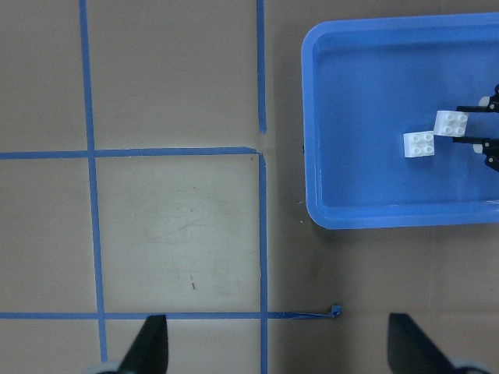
[request] Along the hand's up/down axis, how far is the blue tray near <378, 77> from the gripper's pointing line? Use cm.
[reply] 16.8 cm up
[request] Question for the scene: gripper goes 70 cm ahead in its facing direction — is the blue tray still beyond it?
[reply] No
[request] Can you tell me the distance from the gripper's fingers to the white block near <418, 143>? Use cm.
[reply] 39.2 cm
[request] Lateral offset, tool tip to the blue tray? Use cm.
[reply] 15.5 cm right
